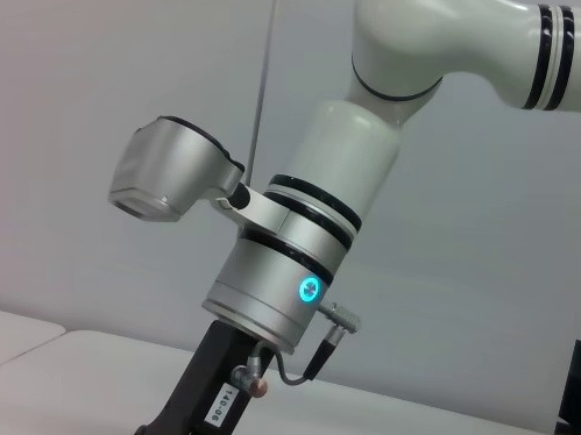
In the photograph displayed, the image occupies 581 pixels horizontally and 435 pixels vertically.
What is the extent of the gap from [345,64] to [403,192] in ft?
0.507

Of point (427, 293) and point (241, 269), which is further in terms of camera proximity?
point (427, 293)

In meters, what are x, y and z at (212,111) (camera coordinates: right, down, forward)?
(-0.089, -0.121, 0.813)

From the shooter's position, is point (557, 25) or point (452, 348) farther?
point (452, 348)

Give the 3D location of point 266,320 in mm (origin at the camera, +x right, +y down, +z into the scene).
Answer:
(-14, 60, 409)

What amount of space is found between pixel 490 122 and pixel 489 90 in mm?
34

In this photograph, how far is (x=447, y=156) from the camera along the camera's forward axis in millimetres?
776

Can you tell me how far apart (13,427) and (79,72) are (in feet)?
1.398

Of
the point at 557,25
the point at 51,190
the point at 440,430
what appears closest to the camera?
the point at 557,25

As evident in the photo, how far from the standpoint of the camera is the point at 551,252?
0.770 meters

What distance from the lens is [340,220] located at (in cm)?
43.1

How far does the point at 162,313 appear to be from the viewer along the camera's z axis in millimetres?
846

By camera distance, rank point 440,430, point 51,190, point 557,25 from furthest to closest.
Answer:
point 51,190 > point 440,430 > point 557,25

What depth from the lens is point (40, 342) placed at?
2.577 feet

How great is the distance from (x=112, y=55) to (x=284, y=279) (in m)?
0.510

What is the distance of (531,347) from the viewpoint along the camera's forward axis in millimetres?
780

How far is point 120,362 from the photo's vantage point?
30.17 inches

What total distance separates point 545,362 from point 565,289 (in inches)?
3.32

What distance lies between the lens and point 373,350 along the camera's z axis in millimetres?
808

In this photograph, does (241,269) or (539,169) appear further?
(539,169)

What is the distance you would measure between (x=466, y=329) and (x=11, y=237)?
1.808 ft

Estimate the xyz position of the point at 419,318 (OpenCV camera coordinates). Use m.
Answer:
(0.146, 0.114, 0.797)

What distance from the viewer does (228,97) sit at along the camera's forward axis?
2.652 feet
